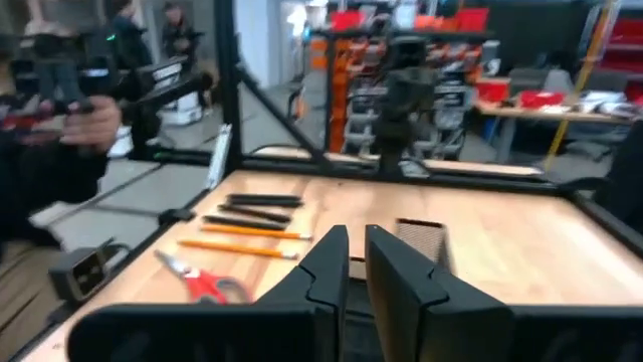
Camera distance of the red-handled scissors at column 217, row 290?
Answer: About 0.376 m
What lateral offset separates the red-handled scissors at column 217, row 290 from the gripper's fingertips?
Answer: 0.134 m to the left
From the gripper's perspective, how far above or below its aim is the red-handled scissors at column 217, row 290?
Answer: 0.195 m down
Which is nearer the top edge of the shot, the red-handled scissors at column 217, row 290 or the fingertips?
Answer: The fingertips
